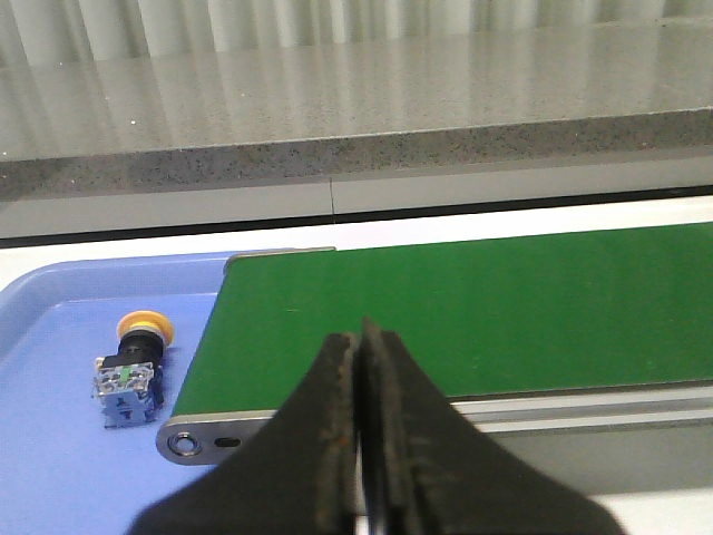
Query: Determine the additional camera distance of the spot at column 556, row 153 over the spot at column 508, row 256. I need it in centimeters.
Result: 19
Query: the spot at column 298, row 460 further from lens than the spot at column 682, row 420
Yes or no?
Result: no
Query: Depth estimate for the spot at column 461, row 356, please. I need it in centimeters.
Result: 28
Query: is the spot at column 153, row 274 more distant from the lens than the spot at column 631, row 482
Yes or no?
Result: yes
Query: how far is it the spot at column 556, row 153 to the spot at column 508, row 256
I need it in centimeters.
Result: 23
Query: In the actual world, the spot at column 461, row 356 is how far from the spot at column 153, row 274? I need it in centimeters.
Result: 30
